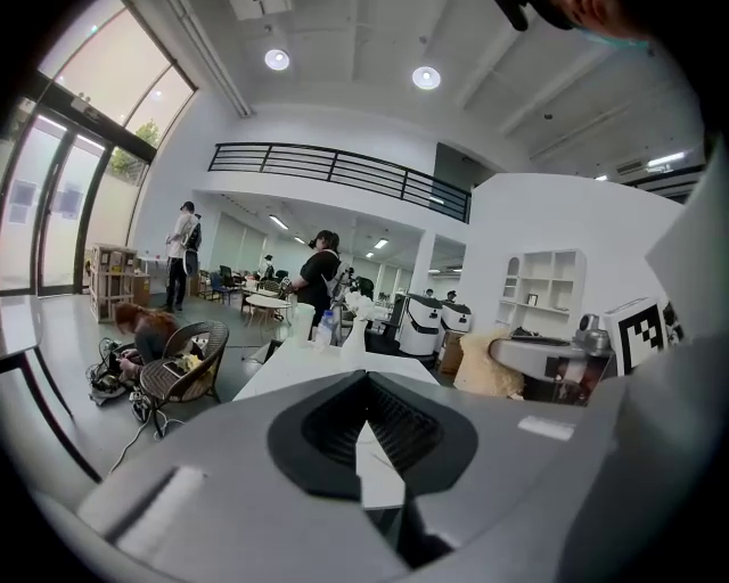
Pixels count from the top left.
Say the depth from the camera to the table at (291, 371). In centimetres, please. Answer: Somewhere near 53.3 cm.
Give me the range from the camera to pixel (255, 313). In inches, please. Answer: Approximately 126.3 in.
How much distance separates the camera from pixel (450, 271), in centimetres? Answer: Maybe 491.5 cm.
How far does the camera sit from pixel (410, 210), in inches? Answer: The camera is 125.0 in from pixel (410, 210).
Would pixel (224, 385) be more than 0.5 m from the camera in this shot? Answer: yep
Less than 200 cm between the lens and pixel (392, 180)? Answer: nope
